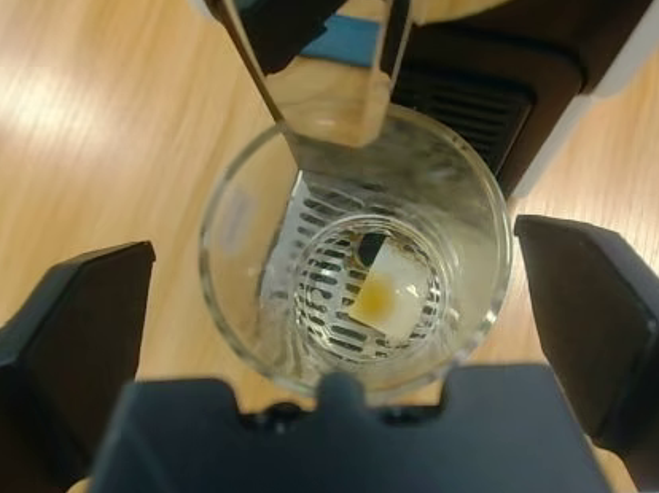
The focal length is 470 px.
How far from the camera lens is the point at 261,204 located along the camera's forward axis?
138mm

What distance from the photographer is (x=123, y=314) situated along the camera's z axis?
0.10 m

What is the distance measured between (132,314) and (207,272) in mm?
19

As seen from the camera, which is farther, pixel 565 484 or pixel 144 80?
pixel 144 80

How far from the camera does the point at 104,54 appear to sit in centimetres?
27.1

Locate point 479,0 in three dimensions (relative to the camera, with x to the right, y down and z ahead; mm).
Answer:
(27, -44, 87)

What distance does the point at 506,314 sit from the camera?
0.672 ft

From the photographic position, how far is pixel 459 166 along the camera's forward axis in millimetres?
115

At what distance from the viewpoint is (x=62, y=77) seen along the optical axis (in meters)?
0.27

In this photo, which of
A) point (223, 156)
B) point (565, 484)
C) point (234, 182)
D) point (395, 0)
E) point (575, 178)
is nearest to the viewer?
point (565, 484)

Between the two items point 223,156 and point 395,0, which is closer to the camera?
point 395,0

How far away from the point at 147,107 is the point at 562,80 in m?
0.22

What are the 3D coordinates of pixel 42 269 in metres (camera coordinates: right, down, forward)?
(-0.146, 0.012, 0.242)

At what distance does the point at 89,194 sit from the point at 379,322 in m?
0.17

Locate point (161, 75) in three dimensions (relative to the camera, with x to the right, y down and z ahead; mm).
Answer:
(-90, -92, 262)

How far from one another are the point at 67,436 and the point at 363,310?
0.12 metres

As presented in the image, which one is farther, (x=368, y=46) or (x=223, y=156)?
(x=223, y=156)

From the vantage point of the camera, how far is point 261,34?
86 mm

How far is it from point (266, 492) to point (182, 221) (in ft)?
0.68

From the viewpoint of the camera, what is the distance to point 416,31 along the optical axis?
98 mm

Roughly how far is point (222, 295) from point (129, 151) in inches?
6.58

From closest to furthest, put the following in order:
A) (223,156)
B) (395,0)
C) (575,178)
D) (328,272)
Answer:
(395,0) < (328,272) < (575,178) < (223,156)

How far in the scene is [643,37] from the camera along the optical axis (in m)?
0.09
